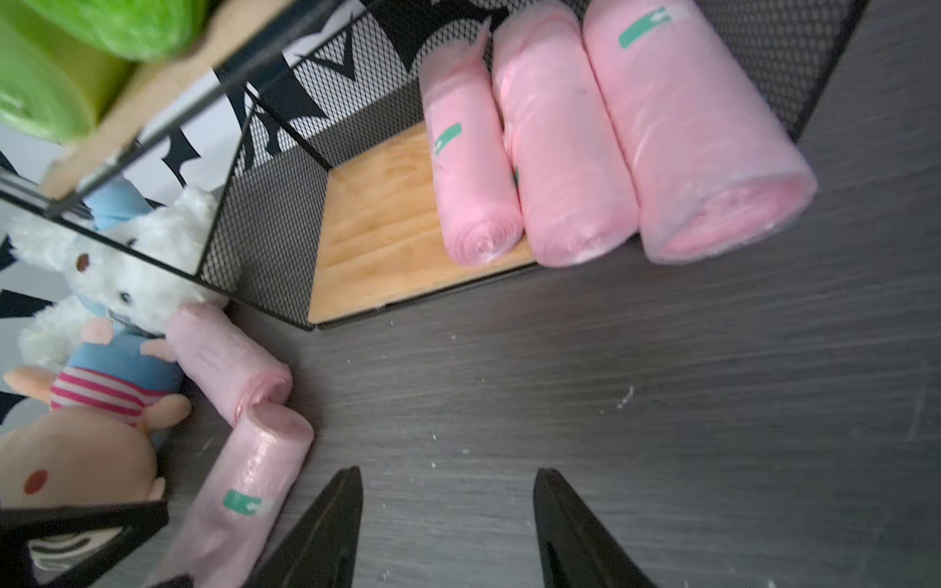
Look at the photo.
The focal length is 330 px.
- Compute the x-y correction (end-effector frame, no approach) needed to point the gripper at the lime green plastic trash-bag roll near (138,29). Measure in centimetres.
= left by 8.2 / up by 10.7
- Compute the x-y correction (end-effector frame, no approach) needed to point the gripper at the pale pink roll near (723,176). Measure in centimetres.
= right by 9.4 / up by 7.1
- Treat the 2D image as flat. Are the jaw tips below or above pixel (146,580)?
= above
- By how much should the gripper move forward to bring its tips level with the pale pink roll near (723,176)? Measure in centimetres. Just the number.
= 6.0
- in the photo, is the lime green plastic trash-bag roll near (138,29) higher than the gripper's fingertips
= yes
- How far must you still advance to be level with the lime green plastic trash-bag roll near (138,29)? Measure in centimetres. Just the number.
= 4.1
